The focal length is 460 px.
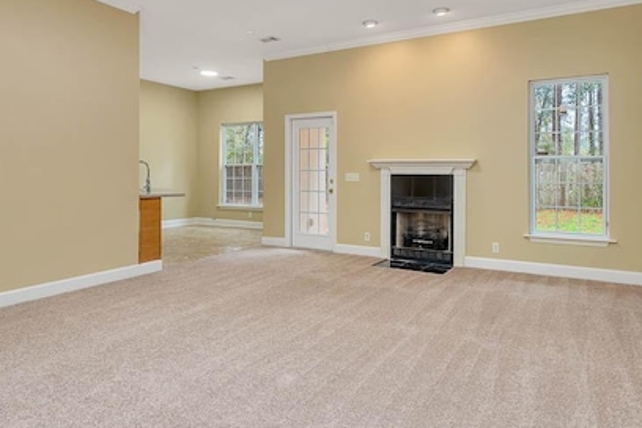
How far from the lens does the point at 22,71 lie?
409 centimetres

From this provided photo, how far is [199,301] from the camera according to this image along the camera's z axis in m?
4.16

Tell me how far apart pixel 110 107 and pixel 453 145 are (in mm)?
3989

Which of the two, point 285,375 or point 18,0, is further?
point 18,0

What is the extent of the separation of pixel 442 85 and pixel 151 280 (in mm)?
4155

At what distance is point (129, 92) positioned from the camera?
510 cm

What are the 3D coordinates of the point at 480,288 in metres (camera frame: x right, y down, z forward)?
(1.61, 0.75, 4.61)

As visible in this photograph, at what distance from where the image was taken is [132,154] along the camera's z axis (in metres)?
5.16

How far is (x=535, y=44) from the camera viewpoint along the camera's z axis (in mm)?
5142

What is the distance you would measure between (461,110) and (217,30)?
3.30 meters

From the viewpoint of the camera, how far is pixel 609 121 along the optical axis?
4.81 m

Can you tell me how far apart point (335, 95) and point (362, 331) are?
412cm

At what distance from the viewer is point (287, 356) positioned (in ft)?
9.46

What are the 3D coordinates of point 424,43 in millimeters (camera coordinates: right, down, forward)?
(1333, -2207, 5846)

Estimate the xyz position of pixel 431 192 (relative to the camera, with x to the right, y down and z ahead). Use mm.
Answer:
(1425, -277, 5857)

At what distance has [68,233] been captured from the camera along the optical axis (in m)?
4.53

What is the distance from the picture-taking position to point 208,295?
4.38m

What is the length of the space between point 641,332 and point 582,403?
143 cm

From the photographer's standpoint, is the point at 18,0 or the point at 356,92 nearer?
the point at 18,0

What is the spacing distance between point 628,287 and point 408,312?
8.40ft

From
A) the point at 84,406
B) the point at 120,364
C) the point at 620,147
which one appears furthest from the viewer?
the point at 620,147

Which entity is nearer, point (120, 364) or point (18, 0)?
point (120, 364)

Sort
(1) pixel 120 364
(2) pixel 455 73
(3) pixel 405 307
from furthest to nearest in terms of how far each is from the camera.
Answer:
(2) pixel 455 73 → (3) pixel 405 307 → (1) pixel 120 364
